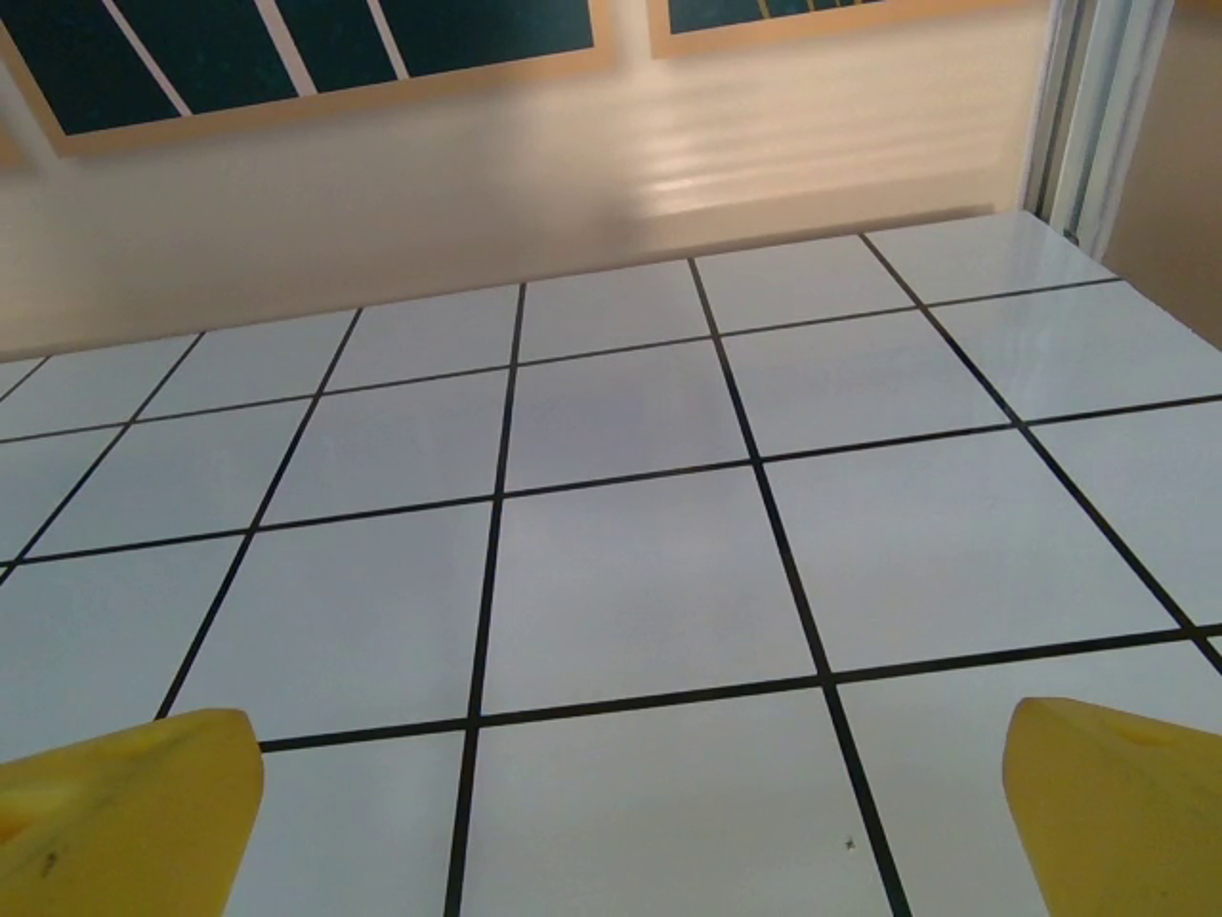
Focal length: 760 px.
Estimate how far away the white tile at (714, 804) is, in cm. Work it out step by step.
Real size ≈ 9.5 cm
Endpoints: (474, 804), (854, 804)
Apparent size = 854 - 474 = 380 px
Depth = focal length × real size / apparent size = 760 × 9.5 / 380 = 19.0 cm
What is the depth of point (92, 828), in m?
0.067
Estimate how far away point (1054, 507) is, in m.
0.248
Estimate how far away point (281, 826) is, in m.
0.196
